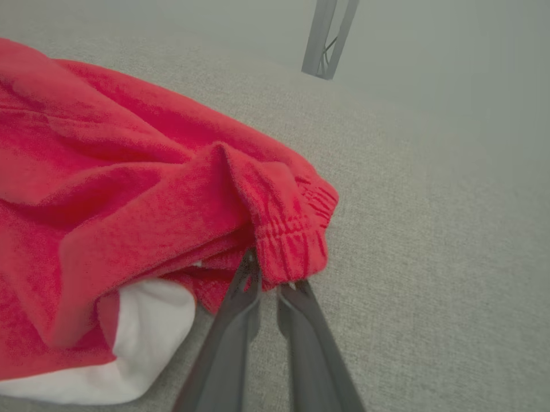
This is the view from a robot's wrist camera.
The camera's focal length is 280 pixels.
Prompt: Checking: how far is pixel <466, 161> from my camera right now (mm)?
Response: It's 279 mm away.

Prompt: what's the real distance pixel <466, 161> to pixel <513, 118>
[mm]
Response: Roughly 425 mm.

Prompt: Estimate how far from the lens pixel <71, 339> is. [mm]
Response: 102 mm or so.

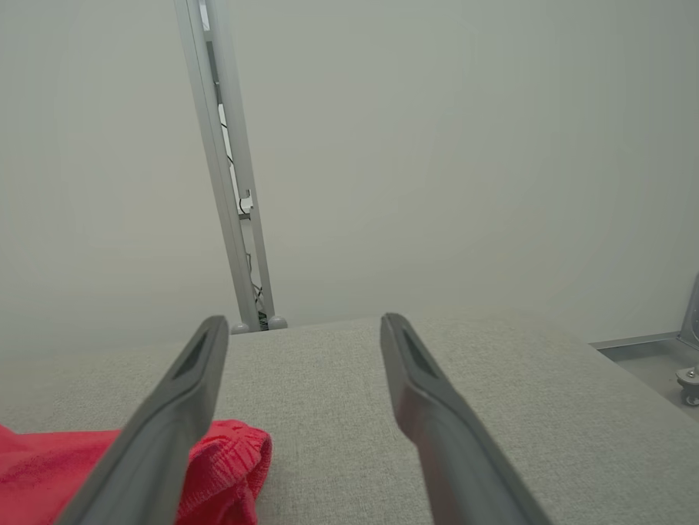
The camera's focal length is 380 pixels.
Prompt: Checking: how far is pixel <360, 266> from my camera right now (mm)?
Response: It's 764 mm away.

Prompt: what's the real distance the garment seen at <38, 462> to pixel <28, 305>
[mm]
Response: Roughly 616 mm.

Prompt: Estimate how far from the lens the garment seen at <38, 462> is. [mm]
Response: 199 mm or so.

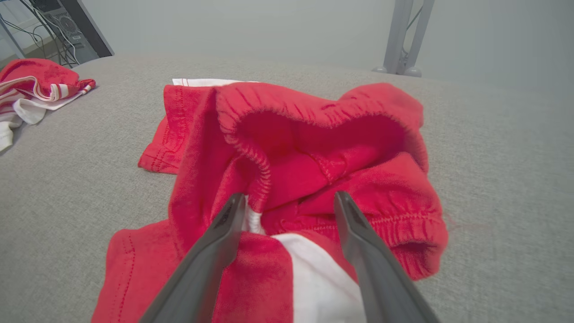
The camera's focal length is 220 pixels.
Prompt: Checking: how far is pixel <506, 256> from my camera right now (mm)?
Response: It's 123 mm away.

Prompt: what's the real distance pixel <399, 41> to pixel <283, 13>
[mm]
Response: Roughly 274 mm.

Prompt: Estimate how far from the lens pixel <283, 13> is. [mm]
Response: 517 mm or so.

